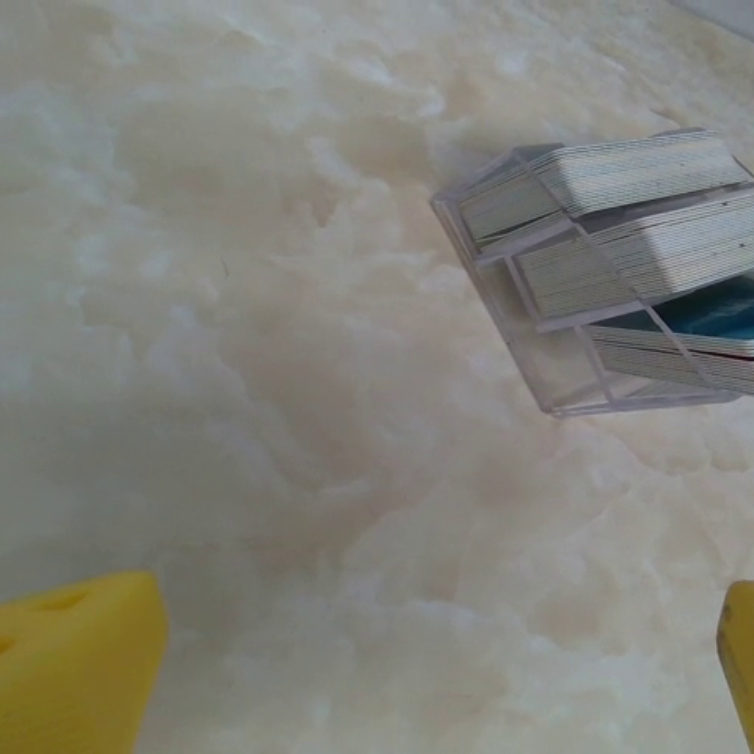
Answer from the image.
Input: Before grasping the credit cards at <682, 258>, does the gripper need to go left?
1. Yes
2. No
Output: 2
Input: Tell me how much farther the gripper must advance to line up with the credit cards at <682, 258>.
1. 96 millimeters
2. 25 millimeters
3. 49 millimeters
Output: 1
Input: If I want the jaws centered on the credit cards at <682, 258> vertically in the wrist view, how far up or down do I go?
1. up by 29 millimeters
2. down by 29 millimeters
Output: 1
